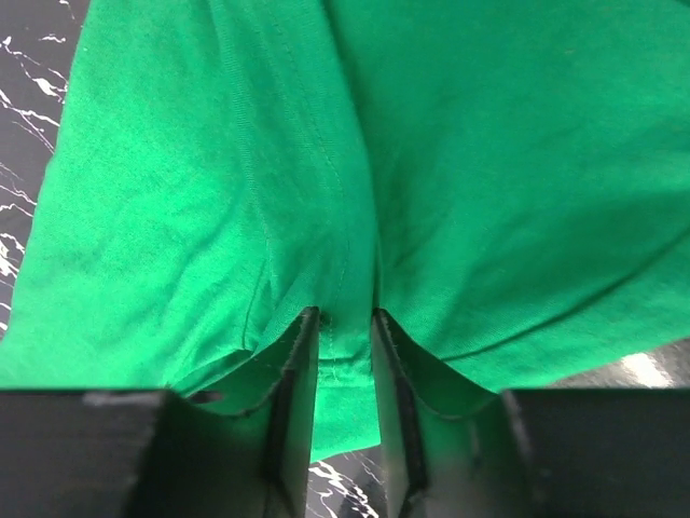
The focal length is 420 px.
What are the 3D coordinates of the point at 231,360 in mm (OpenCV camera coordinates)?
(-62, 51, 222)

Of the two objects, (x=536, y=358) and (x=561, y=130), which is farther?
(x=536, y=358)

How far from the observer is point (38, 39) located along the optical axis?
0.162 meters

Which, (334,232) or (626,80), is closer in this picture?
(626,80)

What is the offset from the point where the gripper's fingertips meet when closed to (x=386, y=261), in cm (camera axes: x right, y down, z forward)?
(1.5, -2.0, 0.2)

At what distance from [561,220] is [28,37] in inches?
8.10

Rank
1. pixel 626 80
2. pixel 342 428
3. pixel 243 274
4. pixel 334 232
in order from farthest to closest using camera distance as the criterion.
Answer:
pixel 342 428 → pixel 243 274 → pixel 334 232 → pixel 626 80

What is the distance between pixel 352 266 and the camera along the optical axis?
0.156m

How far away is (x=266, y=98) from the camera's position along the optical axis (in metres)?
0.134

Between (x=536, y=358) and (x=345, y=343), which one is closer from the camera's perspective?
(x=536, y=358)

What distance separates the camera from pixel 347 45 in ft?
0.387

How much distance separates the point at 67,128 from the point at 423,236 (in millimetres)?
150

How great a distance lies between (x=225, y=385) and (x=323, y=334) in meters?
0.092

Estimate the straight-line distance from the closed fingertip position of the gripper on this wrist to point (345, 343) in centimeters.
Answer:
2.7

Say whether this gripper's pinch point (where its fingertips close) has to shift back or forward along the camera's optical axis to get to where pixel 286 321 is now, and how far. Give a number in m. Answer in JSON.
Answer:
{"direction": "forward", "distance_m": 0.034}

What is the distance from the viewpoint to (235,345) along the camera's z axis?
213mm

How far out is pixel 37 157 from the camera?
0.203 m

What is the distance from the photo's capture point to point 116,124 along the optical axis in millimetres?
164

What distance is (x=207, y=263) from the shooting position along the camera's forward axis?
0.191 metres

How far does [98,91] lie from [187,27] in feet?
0.162

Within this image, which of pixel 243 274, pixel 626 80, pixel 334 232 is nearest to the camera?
pixel 626 80

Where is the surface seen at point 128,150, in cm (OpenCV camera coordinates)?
(-9.0, -4.6, 17.0)

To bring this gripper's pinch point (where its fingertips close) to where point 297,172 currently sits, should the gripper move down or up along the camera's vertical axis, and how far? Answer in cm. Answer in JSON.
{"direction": "up", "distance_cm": 5.1}

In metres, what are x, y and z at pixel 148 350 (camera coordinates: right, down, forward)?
(-0.121, 0.052, 0.253)

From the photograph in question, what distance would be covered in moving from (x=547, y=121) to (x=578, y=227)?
3.3 centimetres

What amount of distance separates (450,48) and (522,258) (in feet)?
0.215

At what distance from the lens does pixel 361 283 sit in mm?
158
